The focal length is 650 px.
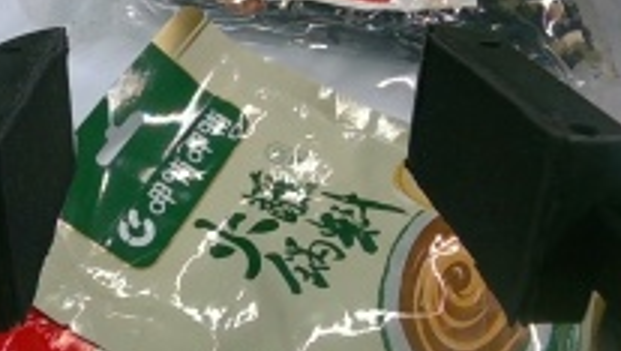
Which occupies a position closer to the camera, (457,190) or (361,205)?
(457,190)

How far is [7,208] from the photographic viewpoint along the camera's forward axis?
0.075 meters

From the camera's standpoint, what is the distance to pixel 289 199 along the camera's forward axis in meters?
0.227

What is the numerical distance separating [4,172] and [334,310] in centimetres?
13.1

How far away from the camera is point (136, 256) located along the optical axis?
20.3 cm

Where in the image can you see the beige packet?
(274,241)

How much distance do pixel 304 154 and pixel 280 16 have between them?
0.229ft

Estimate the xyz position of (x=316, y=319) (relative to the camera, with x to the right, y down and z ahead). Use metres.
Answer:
(0.001, 0.040, 0.190)

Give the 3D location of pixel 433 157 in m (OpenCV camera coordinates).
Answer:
(0.019, -0.003, 0.109)

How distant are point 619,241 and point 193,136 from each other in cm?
17.0

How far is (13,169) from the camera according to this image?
0.252 ft

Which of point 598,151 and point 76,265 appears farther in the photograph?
point 76,265

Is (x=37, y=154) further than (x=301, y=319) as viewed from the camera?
No

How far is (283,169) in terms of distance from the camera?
236mm

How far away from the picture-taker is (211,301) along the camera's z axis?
19.9 centimetres

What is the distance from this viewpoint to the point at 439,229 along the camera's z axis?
0.685 ft

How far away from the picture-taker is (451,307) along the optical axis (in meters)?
0.192
